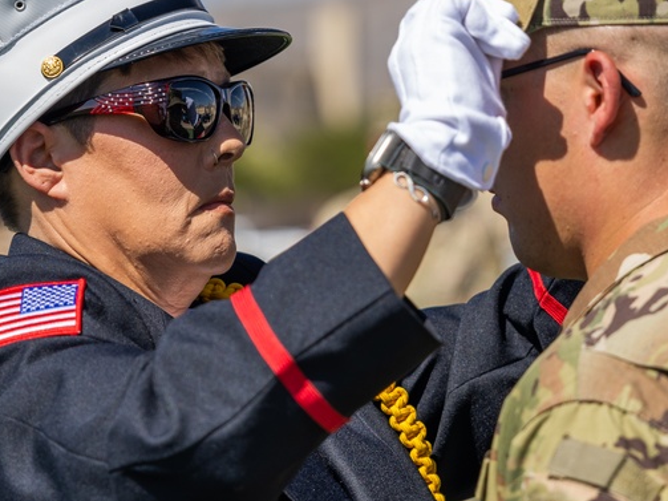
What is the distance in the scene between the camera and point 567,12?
234 cm

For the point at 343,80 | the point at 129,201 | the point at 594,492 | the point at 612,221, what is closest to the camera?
the point at 594,492

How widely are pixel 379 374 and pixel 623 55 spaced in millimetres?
577

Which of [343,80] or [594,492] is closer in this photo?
[594,492]

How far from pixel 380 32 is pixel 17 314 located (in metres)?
64.2

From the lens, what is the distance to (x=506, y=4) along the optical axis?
2.36m

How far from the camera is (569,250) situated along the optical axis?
2462 millimetres

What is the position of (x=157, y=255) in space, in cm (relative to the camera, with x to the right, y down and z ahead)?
(-32, 1, 291)

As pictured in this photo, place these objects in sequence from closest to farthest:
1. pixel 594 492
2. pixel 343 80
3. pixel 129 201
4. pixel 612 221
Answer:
pixel 594 492 < pixel 612 221 < pixel 129 201 < pixel 343 80

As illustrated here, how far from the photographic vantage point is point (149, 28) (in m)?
2.87

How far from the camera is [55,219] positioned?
2.92 meters

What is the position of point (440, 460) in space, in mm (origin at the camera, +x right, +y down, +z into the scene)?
(211, 416, 3224)

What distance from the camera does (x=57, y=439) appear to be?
231cm

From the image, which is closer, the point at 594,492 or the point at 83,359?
the point at 594,492

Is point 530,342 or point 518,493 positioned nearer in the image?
point 518,493

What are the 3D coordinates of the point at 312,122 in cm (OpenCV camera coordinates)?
(-71, -428, 5448)

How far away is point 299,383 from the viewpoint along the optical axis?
88.6 inches

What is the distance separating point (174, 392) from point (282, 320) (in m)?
0.18

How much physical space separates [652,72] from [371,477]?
3.09 feet

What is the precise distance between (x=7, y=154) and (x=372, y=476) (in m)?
0.87

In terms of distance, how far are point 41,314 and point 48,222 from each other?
419 mm

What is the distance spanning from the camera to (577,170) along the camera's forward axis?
2.40 m

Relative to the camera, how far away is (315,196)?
46647 millimetres
